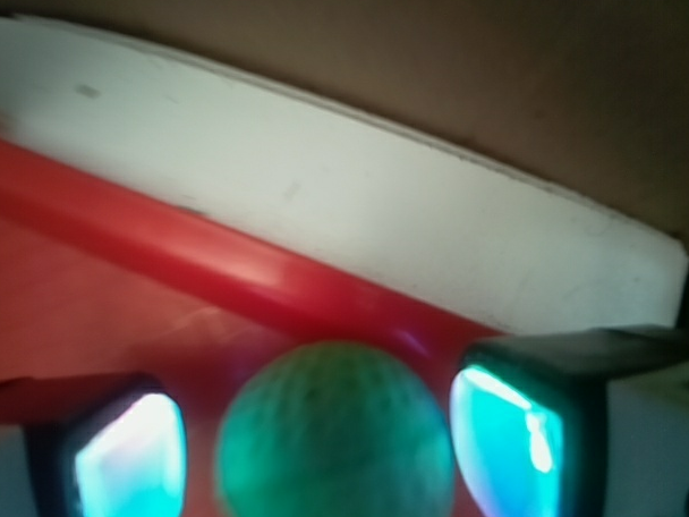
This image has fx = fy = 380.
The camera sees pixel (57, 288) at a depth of 99 mm.
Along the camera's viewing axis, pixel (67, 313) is 98 mm out.
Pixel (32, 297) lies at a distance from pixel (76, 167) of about 40 mm.
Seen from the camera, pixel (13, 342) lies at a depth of 96 mm.
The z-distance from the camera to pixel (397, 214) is 103 mm.
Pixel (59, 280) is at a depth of 99 mm.
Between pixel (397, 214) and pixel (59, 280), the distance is 98 mm.
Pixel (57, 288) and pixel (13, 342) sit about 21 mm from each other.
